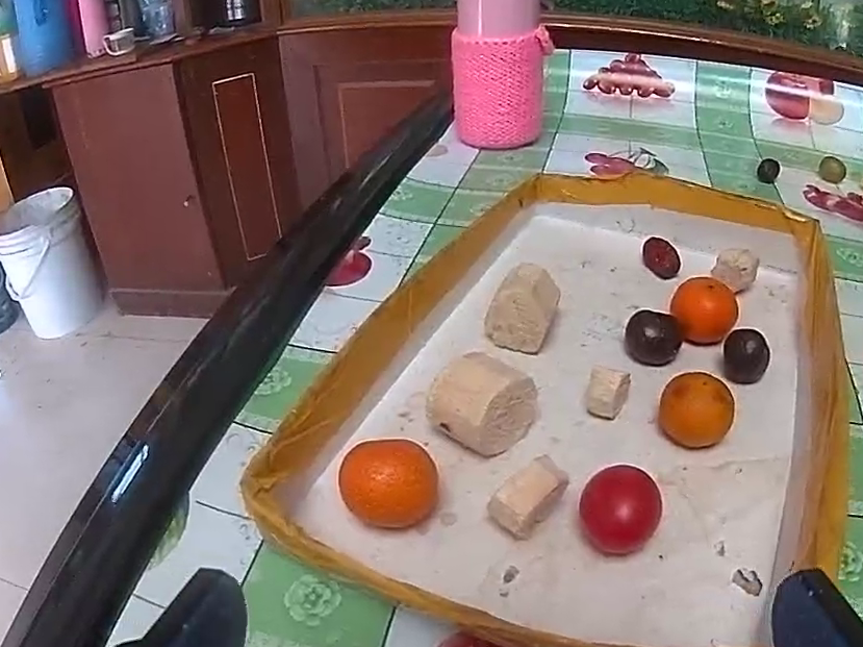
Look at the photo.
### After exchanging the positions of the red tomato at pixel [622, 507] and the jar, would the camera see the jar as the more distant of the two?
No.

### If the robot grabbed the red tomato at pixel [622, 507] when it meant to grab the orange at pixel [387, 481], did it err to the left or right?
Right.

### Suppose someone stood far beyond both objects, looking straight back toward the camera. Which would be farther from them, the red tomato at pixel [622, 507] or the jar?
The red tomato.

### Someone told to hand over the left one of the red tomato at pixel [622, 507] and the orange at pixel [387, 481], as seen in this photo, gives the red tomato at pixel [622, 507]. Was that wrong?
Yes.

